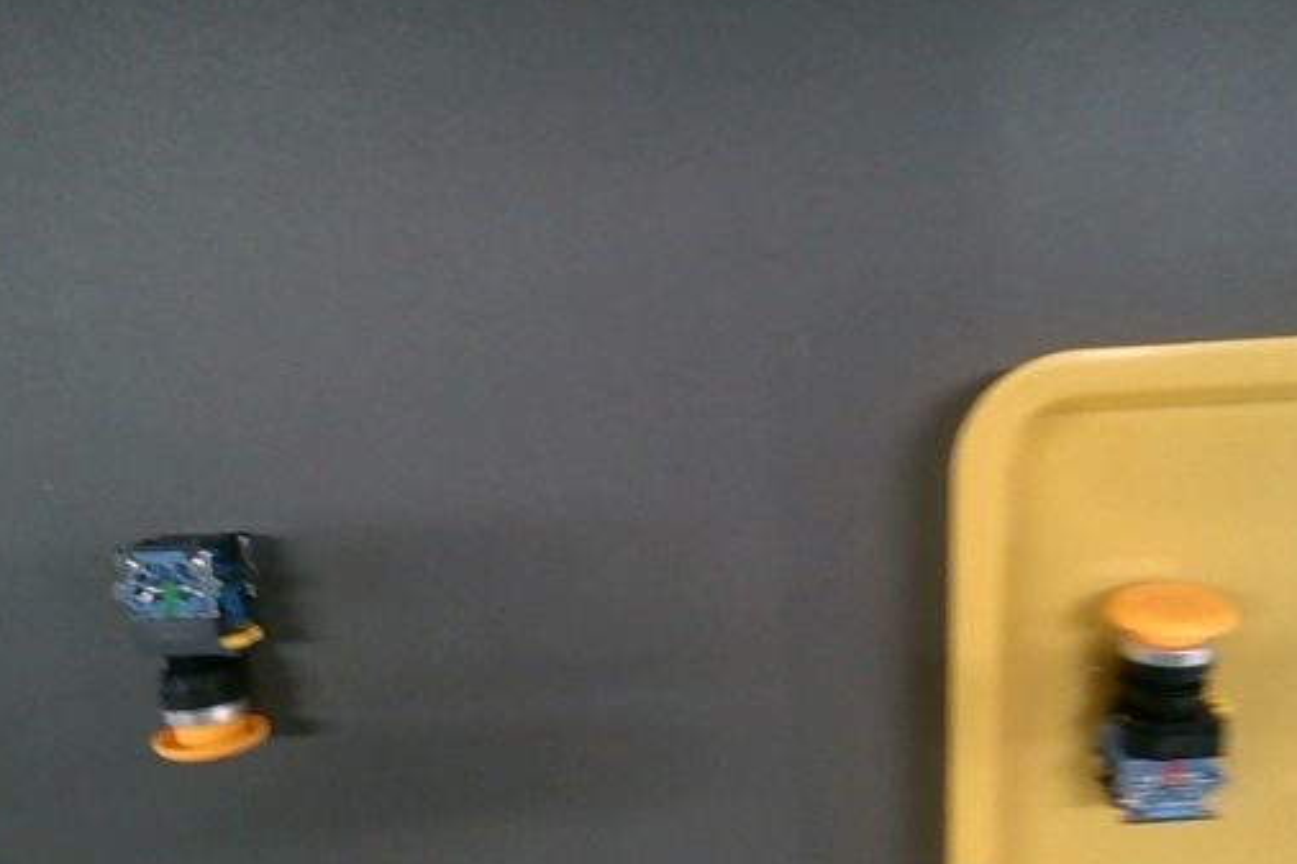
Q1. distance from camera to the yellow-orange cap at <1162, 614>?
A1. I'd say 326 millimeters.

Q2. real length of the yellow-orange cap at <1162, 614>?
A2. Probably 41 millimeters.

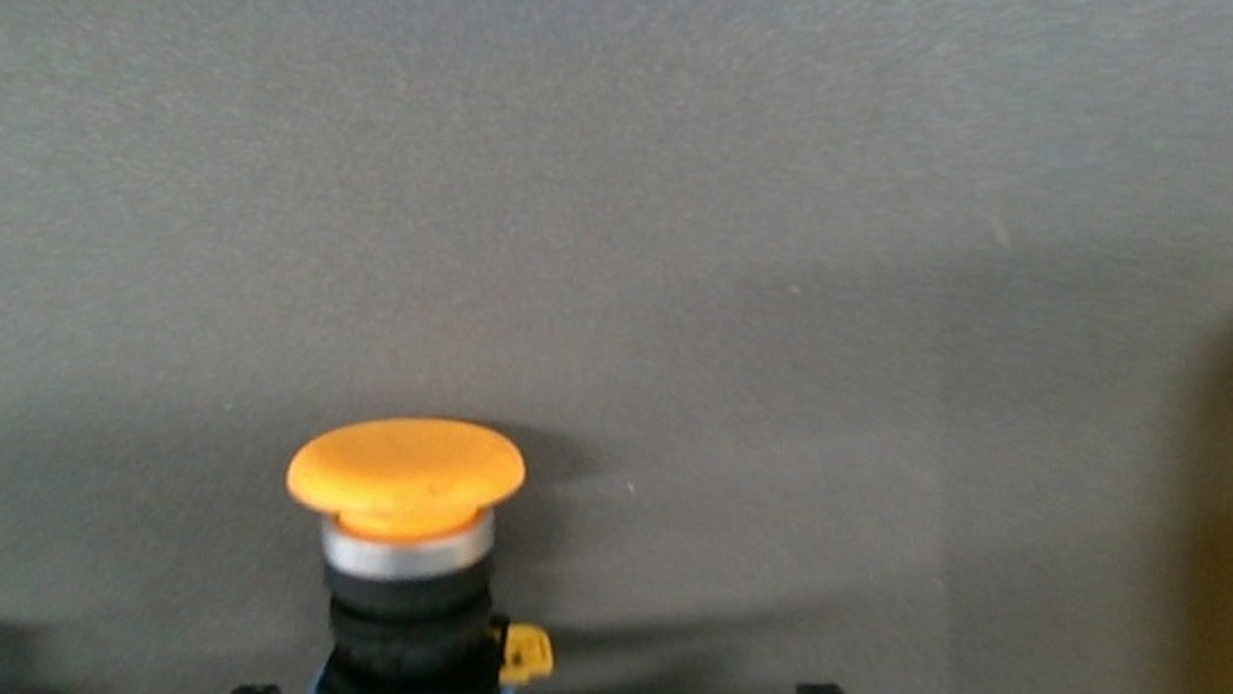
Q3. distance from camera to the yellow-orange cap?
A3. I'd say 145 millimeters.

